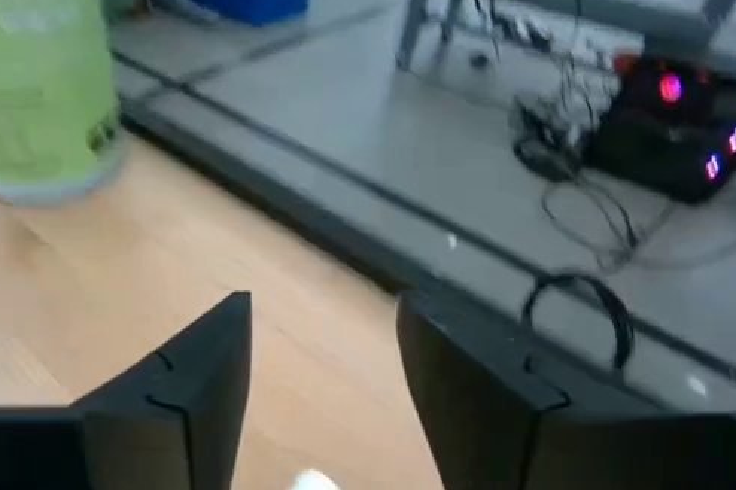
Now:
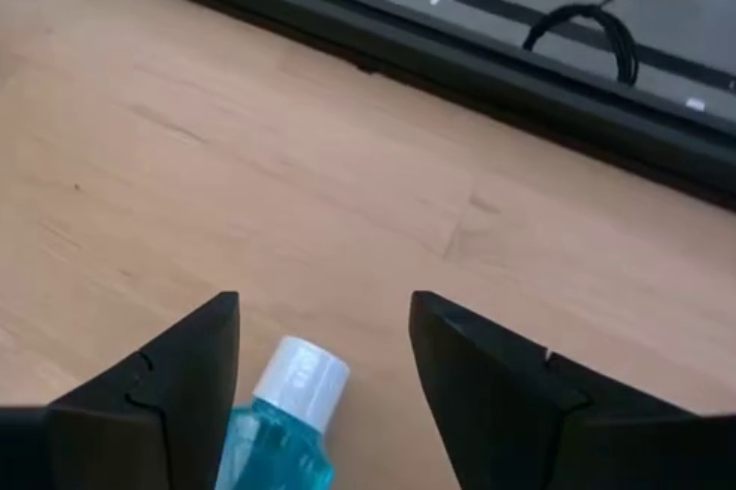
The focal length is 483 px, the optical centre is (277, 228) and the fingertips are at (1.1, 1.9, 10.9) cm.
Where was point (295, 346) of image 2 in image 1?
[309, 479]
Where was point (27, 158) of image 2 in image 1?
[137, 304]
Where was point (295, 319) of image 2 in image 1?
[312, 463]
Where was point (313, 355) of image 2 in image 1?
[322, 483]
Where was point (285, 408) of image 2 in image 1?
out of view
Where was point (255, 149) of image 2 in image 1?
[300, 332]
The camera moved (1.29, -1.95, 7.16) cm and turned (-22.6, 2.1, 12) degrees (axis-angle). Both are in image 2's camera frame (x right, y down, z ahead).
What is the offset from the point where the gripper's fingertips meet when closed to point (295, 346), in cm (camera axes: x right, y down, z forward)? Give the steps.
Same point in image 1: (309, 479)
Lens distortion: small
Corrected for the turn = (309, 479) rotated by (22.6, -2.1, -12) degrees = (316, 261)
Parallax in y = 261 - 346 = -85 px
Pixels from centre = 261 - 228 = 33 px
Depth = (focal length × move down - pixels from centre × move ahead) / parallax = (483 × (-1.95) - 33 × 7.16) / (-85) = (-941.85 - 236.28) / (-85) = -1178.13 / (-85) = 13.9 cm
Right of the camera = (x - centre x) × depth / focal length = (295 - 277) × 13.9 / 483 = 0.5 cm
Down from the camera = (y - centre y) × depth / focal length = (346 - 228) × 13.9 / 483 = 3.4 cm
From the fingertips = (right, down, depth) - fingertips = (0.5, 3.4, 13.9) - (1.1, 1.9, 10.9) = (-0.6, 1.5, 3.0) cm
Between the fingers? no
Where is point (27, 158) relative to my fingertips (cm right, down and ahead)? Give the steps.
Same point in image 1: (137, 304)
Lens distortion: small
Corrected for the turn = (137, 304) rotated by (22.6, -2.1, -12) degrees = (116, 142)
Parallax in x = 116 - 27 = 89 px
Pixels from centre = 116 - 277 = -161 px
Depth = (focal length × move right - pixels from centre × move ahead) / parallax = (483 × 1.29 - (-161) × 7.16) / 89 = (623.07 - (-1152.76)) / 89 = 1775.83 / 89 = 20.0 cm
Right of the camera = (x - centre x) × depth / focal length = (27 - 277) × 20.0 / 483 = -10.4 cm
Down from the camera = (y - centre y) × depth / focal length = (158 - 228) × 20.0 / 483 = -2.9 cm
From the fingertips = (right, down, depth) - fingertips = (-10.4, -2.9, 20.0) - (1.1, 1.9, 10.9) = (-11.5, -4.8, 9.1) cm
Between the fingers? no
